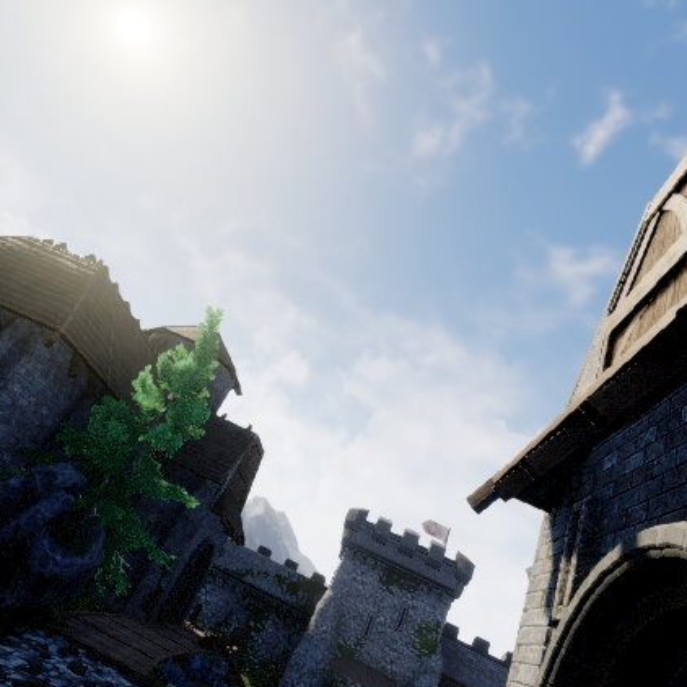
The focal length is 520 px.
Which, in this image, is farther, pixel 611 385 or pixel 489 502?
pixel 489 502

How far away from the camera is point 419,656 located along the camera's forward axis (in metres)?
44.0

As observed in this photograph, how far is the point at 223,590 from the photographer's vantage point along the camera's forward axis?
48.7 meters

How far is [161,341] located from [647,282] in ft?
85.2

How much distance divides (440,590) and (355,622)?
25.1ft

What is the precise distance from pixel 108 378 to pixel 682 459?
1659 cm

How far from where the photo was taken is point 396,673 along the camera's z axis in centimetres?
4344

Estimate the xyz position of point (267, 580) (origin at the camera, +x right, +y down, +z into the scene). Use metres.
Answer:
(-6.85, 21.16, 48.72)

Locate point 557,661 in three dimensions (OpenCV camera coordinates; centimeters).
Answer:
(181, 267, 457)

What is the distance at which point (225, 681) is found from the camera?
20828mm

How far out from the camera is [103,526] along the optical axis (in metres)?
13.9

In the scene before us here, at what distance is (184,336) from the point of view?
28.1 meters

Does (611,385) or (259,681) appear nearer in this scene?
(611,385)

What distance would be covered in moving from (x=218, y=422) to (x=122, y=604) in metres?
8.82

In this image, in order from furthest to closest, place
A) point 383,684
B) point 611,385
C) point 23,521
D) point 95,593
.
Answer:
point 383,684, point 95,593, point 23,521, point 611,385

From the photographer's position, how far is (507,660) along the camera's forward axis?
5020cm

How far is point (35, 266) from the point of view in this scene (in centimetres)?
1650

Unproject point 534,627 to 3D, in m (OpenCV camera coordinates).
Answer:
(2.07, 3.05, 5.83)

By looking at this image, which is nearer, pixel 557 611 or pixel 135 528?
pixel 557 611

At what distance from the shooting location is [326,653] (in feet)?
143

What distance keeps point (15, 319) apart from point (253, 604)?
135 feet

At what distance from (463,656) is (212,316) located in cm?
4255

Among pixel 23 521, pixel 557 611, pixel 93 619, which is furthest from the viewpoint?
pixel 93 619
